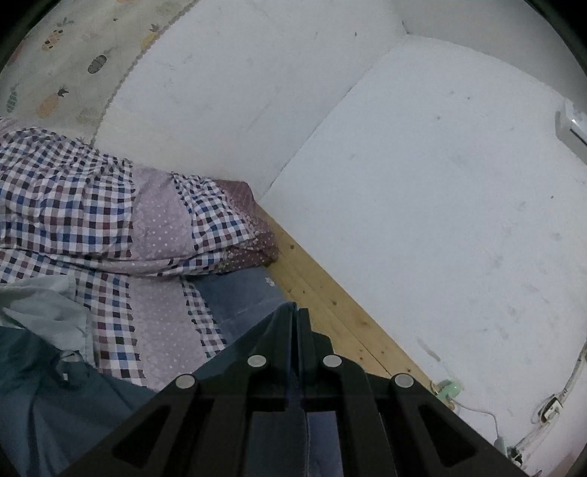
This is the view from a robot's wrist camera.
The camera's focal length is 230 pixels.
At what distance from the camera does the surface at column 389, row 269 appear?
36 in
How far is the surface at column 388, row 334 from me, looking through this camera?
31 in
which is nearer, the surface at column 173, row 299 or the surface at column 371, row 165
the surface at column 173, row 299
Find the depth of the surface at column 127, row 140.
32 in
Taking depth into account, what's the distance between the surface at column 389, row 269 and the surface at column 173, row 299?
34 in
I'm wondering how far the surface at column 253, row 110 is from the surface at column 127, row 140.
26 in
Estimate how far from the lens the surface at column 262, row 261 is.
44 in
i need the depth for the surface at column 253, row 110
44 in
